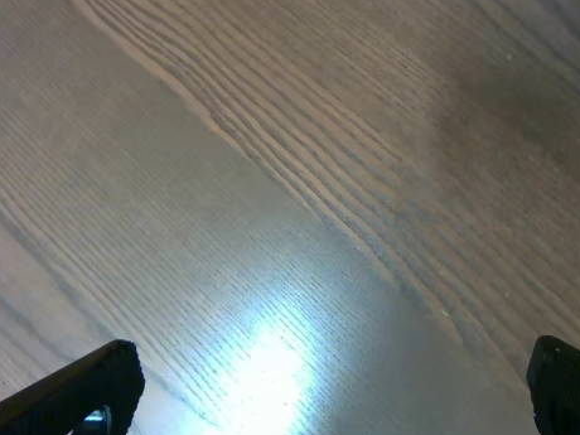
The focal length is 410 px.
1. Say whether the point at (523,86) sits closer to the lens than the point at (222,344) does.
Yes.
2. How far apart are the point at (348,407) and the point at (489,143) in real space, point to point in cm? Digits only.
22.9
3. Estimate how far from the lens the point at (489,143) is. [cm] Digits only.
29.1
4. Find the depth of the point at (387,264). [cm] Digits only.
30.8
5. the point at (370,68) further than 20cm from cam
Yes.
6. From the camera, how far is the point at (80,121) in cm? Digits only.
37.3
